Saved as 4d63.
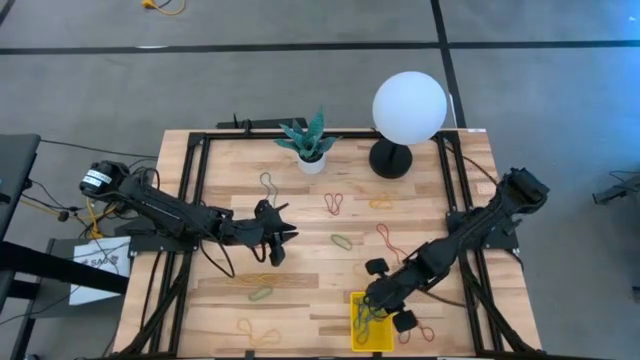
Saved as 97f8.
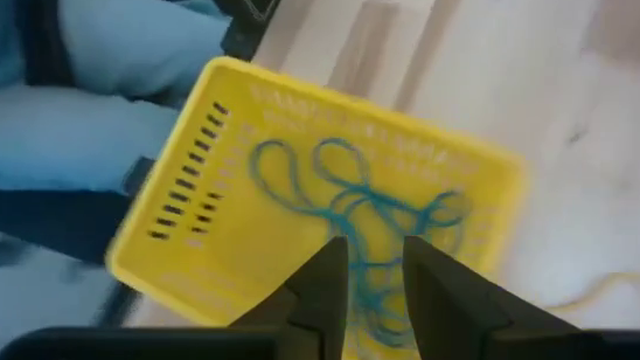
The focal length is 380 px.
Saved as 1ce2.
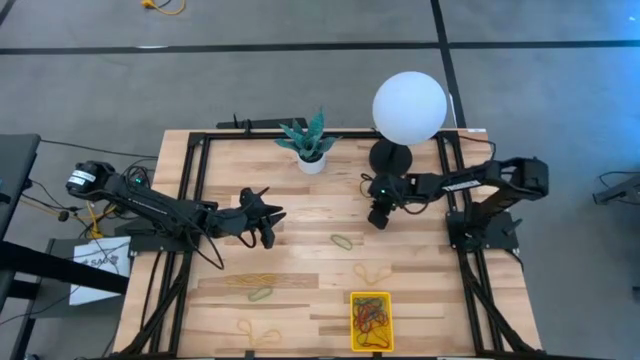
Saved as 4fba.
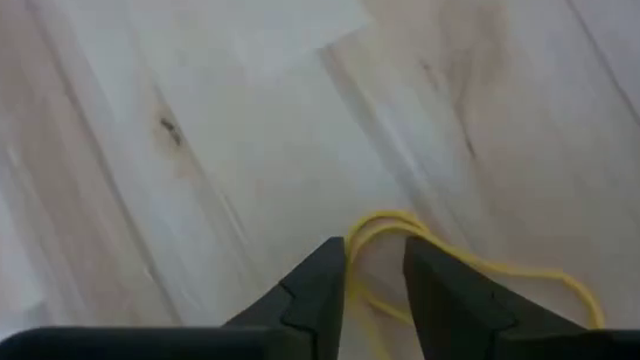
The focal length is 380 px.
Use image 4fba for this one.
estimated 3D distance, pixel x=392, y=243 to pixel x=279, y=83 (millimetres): 61
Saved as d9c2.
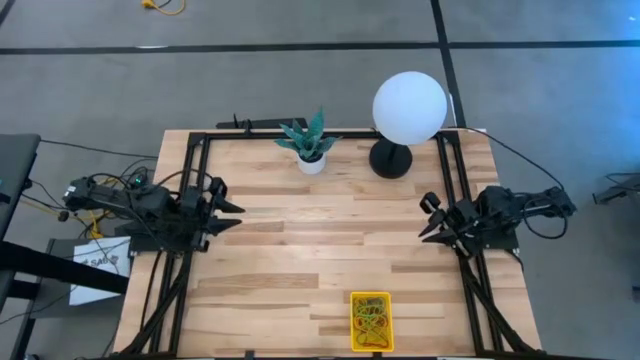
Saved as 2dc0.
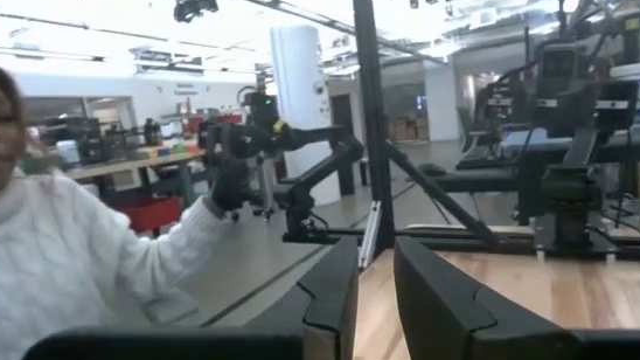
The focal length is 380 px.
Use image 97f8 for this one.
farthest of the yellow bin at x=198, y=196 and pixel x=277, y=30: pixel x=277, y=30
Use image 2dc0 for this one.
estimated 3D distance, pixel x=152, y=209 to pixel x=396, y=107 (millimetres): 3015
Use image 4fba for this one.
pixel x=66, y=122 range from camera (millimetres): 128
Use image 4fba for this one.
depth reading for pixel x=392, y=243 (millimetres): 111
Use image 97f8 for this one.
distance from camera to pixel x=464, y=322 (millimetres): 65
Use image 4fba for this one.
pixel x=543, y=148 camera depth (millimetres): 110
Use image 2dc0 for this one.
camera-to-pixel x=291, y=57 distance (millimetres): 4225
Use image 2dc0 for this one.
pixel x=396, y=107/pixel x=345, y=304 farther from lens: pixel x=396, y=107
